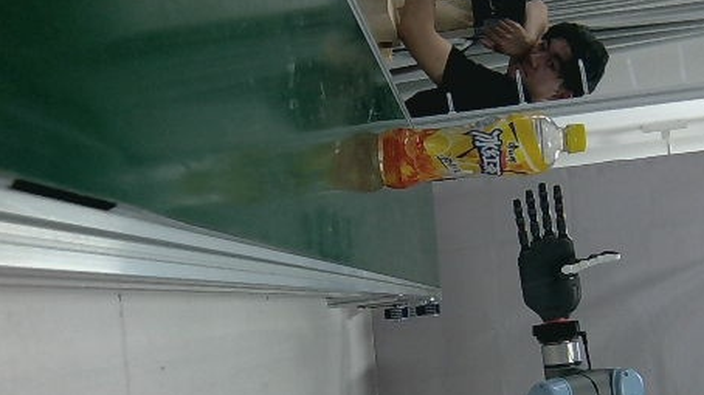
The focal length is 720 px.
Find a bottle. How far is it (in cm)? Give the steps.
Pixel: (514, 144)
Edge pixels: (455, 126), (461, 175)
Apparent size = √((461 − 455)² + (175 − 126)²) = 49 px
True size ≈ 5.5 cm
Distance from the camera = focal length × true size ÷ apparent size = 720 × 5.5 ÷ 49 = 80.8 cm
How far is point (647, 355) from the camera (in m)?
1.662
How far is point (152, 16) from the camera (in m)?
0.247
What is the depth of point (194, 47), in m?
0.283
